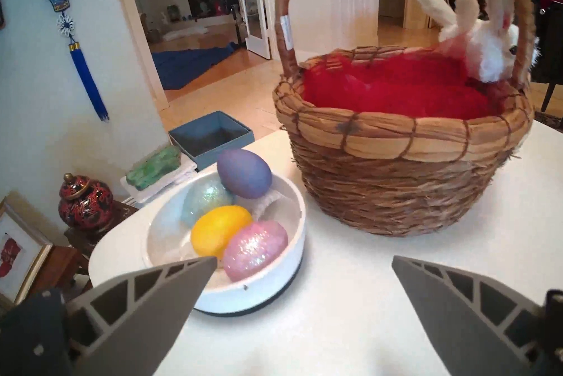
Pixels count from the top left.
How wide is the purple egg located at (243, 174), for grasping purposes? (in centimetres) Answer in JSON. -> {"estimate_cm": 5.2}
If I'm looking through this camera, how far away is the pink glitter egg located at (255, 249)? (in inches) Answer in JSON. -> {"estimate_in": 7.7}
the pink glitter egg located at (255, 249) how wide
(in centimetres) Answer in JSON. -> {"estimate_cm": 3.6}
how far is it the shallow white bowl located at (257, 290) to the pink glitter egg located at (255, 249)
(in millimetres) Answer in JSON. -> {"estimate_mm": 30}
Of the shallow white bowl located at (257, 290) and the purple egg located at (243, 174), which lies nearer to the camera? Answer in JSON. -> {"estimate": "shallow white bowl"}
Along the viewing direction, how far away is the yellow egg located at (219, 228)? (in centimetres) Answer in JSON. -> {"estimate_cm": 21.5}
